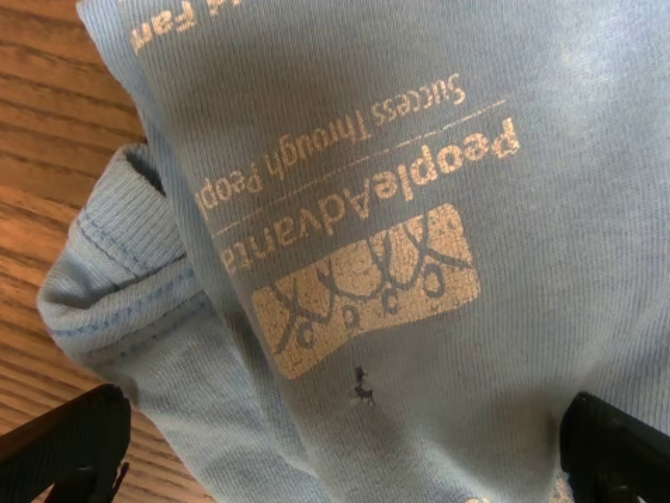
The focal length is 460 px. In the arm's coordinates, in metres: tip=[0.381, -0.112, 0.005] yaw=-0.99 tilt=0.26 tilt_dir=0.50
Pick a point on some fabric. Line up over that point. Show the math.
Fabric: pixel (441, 221)
Spot straight below the gripper: (344, 412)
Gap right in the picture ≈ 0.017 m
Gap up in the picture ≈ 0.041 m
Picture right, in the arm's axes = (cos(yaw), sin(yaw)) = (cos(-0.99), sin(-0.99)) = (0.549, -0.836)
Picture up, in the arm's axes = (-sin(yaw), cos(yaw)) = (0.836, 0.549)
Move = gap right × picture right + gap up × picture up = 0.017 × (0.549, -0.836) + 0.041 × (0.836, 0.549) = (0.044, 0.008) m
Goal = tip + move = (0.381, -0.112) + (0.044, 0.008) = (0.425, -0.104) m
Length of the move = √(0.044² + 0.008²) = 0.045 m
Lined up before the move (within 0.02 m)? 0.045 ≥ 0.02, so no
